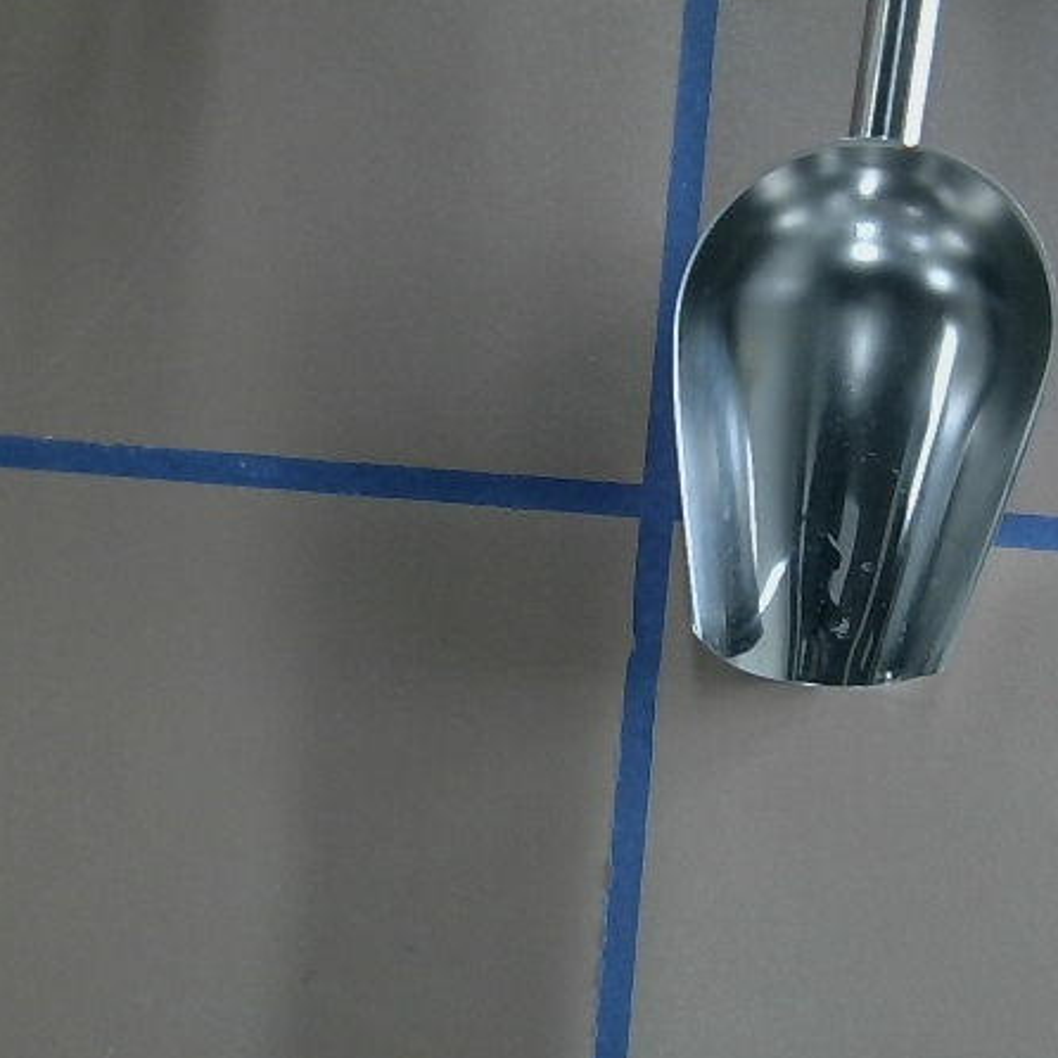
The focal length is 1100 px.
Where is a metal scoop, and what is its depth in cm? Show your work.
Position in the image: (862, 430)
Opposite edges: (677, 314), (1052, 326)
Apparent span = sqrt((1052 - 677)^2 + (326 - 314)^2) = 375 px
True span: about 9.5 cm
Distance = focal length * true span / apparent span = 1100 * 9.5 / 375 = 27.9 cm
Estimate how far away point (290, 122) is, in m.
0.336
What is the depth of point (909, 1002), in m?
0.320
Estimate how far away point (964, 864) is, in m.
0.320
